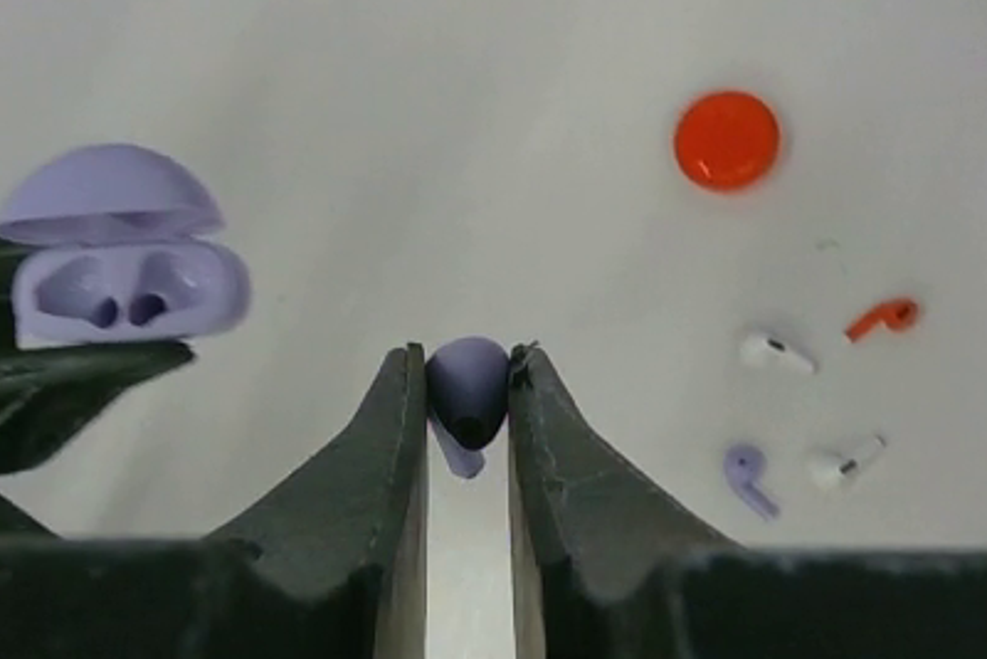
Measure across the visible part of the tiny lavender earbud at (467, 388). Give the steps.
Actual size ≈ 2.2 cm
Endpoints: (467, 336), (467, 477)
Size in the image = 477 - 336 = 141 px
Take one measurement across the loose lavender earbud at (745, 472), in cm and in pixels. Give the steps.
Actual size ≈ 3.1 cm
Endpoints: (738, 443), (757, 514)
Size in the image = sqrt((757 - 738)^2 + (514 - 443)^2) = 73 px
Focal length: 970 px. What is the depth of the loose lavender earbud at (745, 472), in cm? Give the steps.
Depth = focal length * actual size / size in the image = 970 * 3.1 / 73 = 41.2 cm
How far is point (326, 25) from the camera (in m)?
0.57
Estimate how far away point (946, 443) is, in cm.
40.1
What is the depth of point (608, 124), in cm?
49.0
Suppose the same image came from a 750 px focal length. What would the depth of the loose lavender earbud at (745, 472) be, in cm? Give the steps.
Depth = focal length * actual size / size in the image = 750 * 3.1 / 73 = 31.8 cm
